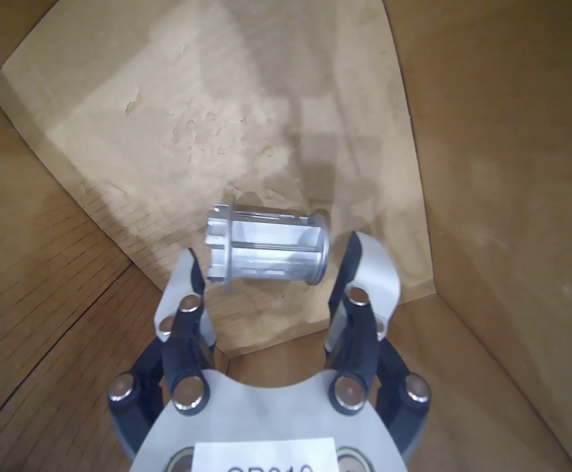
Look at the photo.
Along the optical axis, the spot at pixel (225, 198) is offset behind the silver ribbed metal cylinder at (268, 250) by 0.03 m.
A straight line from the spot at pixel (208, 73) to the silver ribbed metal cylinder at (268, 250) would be 0.10 m long.
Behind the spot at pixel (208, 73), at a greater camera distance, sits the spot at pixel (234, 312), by 0.09 m.
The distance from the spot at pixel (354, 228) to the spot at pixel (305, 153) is 0.06 m.
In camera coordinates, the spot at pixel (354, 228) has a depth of 0.16 m.
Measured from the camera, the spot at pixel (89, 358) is 0.12 m away.
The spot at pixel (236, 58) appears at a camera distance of 0.11 m.
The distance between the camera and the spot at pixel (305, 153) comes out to 0.13 m.
